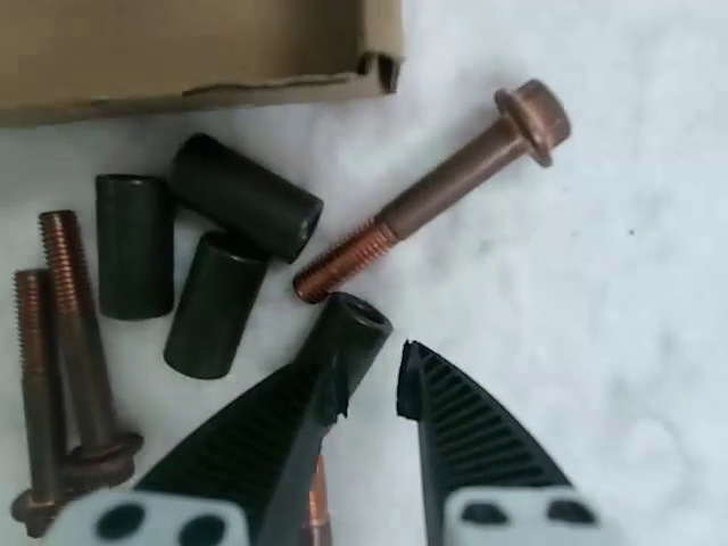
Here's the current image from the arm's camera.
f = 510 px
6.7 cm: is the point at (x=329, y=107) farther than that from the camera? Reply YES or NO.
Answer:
YES
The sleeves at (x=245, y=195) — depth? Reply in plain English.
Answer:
In this image, the depth of the sleeves at (x=245, y=195) is roughly 12.1 cm.
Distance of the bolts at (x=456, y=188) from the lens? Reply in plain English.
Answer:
The distance between the lens and the bolts at (x=456, y=188) is 12.3 cm.
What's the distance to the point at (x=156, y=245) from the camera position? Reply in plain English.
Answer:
The point at (x=156, y=245) sits 12.9 cm from the camera.
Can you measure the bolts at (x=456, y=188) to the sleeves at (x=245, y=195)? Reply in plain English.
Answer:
The real-world distance between the bolts at (x=456, y=188) and the sleeves at (x=245, y=195) is approximately 5.0 cm.
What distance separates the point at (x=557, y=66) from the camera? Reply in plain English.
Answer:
The distance between the camera and the point at (x=557, y=66) comes out to 12.3 cm.
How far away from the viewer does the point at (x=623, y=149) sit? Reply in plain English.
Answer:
The point at (x=623, y=149) is at a depth of 12.4 cm.
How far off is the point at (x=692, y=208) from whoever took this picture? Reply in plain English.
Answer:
Relative to the camera, the point at (x=692, y=208) sits at a depth of 12.5 cm.
